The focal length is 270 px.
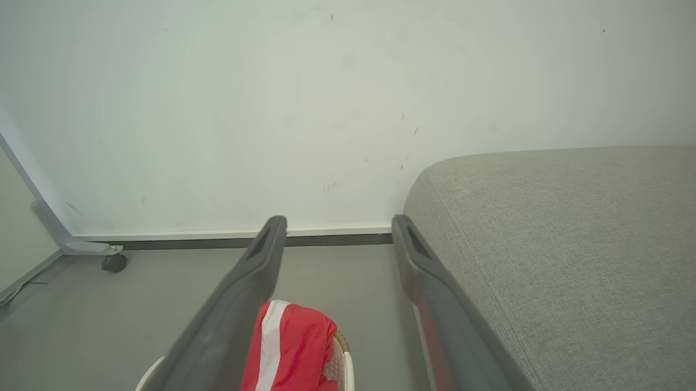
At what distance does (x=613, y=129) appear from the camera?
1.973ft

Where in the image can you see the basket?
(342, 363)

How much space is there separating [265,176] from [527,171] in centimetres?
59.6

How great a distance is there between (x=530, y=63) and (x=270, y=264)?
27.63 inches

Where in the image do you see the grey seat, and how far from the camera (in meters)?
(565,244), 0.274 meters

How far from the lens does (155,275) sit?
0.768 m

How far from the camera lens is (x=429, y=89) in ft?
1.905

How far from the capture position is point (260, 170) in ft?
2.298

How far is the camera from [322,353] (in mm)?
425

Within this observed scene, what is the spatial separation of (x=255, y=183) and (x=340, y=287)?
1.198 ft

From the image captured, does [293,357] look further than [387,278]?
No

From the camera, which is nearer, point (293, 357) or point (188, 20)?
point (293, 357)

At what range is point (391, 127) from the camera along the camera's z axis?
629 millimetres

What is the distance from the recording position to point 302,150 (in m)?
0.667

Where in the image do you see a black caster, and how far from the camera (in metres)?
[114,263], 0.760 metres

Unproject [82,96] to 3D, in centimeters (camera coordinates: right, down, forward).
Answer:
(-67.3, -29.9, 61.0)

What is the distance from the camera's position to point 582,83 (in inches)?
21.82

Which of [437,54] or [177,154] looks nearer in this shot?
[437,54]

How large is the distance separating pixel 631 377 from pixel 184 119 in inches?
33.50

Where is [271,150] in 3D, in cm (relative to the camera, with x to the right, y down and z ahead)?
(-20.3, -16.9, 67.0)
